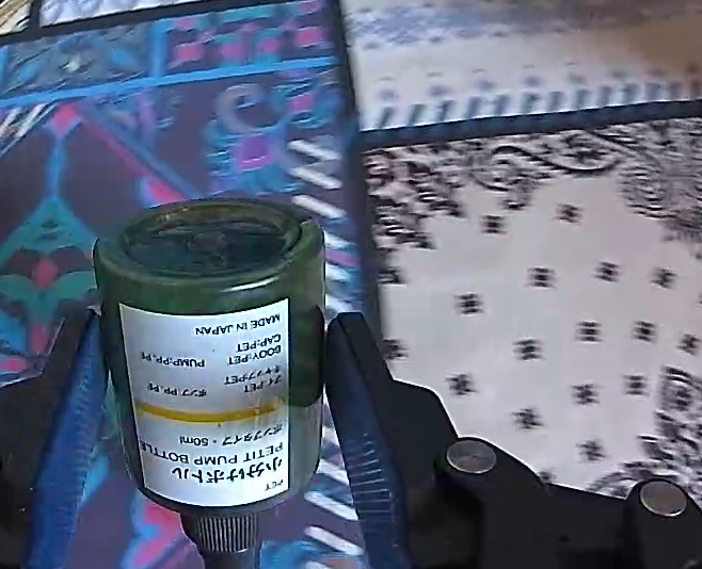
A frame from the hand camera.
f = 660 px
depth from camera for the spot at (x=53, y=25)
23.4 cm

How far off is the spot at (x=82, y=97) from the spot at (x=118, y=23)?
3.9 cm

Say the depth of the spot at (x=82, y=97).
21.9 cm

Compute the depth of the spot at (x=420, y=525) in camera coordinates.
7.9 cm

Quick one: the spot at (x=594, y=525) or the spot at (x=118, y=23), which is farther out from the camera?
the spot at (x=118, y=23)

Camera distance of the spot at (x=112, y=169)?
20.8 cm

